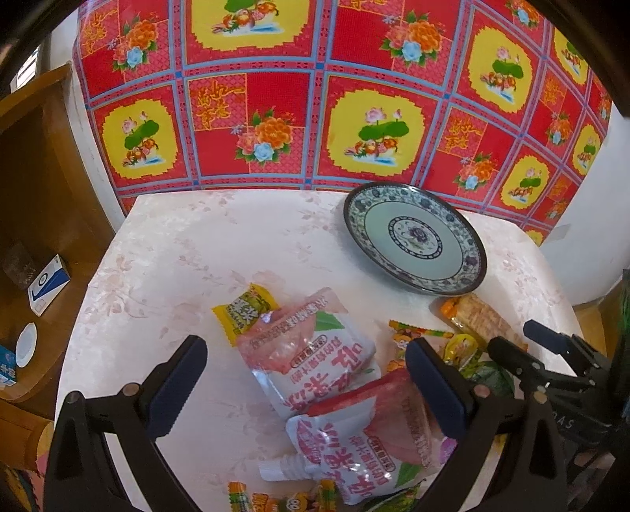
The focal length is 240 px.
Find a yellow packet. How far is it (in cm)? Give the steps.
Position in the image: (239, 315)
Edge pixels: (222, 327), (272, 296)
Size in the image = sqrt((272 - 222)^2 + (327 - 296)^2) = 59 px
True size: about 4.3 cm
Distance = focal length * true size / size in the image = 240 * 4.3 / 59 = 17.5 cm
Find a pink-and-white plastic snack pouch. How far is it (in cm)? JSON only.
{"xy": [307, 356], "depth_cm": 13.1}
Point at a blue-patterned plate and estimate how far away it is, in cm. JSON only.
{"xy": [408, 230], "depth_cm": 25.4}
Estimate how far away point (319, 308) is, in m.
0.145
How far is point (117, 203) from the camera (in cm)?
28.7
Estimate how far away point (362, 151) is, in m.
0.257
